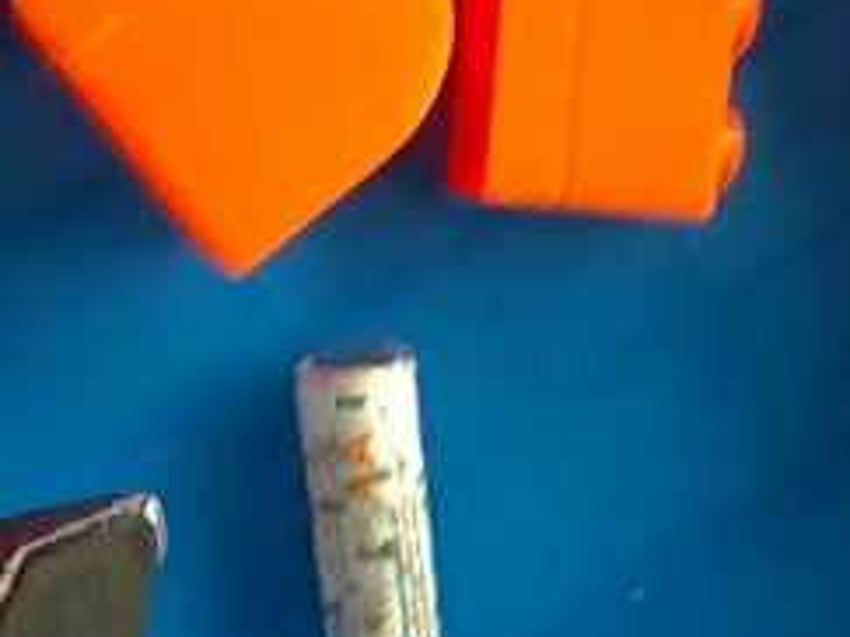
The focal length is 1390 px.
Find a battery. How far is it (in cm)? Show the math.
Position in the image: (358, 446)
Opposite edges: (315, 556), (430, 545)
Size in the image = sqrt((430 - 315)**2 + (556 - 545)**2) = 116 px
True size ~ 1.3 cm
Depth = focal length * true size / size in the image = 1390 * 1.3 / 116 = 15.6 cm
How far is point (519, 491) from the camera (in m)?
0.174
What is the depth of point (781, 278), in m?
0.178
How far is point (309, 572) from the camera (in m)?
0.167
